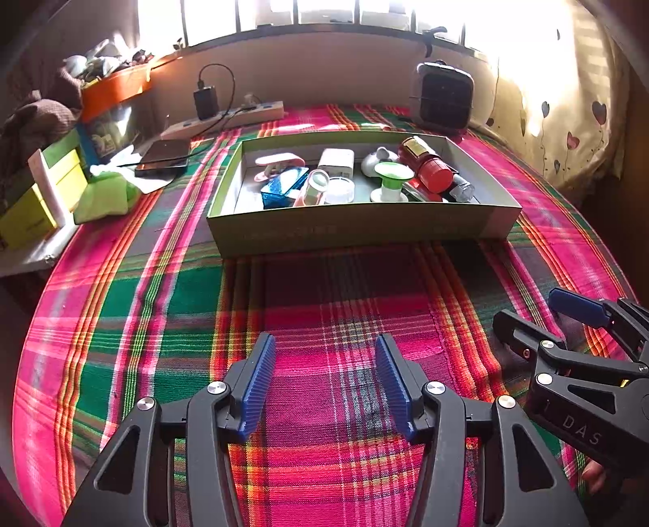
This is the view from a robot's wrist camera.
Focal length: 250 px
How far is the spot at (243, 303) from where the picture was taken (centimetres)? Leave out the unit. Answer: 15
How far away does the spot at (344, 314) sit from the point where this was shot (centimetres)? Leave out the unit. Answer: 14
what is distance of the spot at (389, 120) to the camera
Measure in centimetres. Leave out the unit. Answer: 40
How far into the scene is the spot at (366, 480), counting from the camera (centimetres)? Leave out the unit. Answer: 8
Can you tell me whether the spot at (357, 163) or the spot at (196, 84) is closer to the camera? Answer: spot at (357, 163)
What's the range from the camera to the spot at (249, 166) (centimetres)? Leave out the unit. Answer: 26
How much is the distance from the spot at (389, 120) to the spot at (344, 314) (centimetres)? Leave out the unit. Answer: 43
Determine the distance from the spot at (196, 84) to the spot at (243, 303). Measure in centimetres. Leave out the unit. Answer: 64
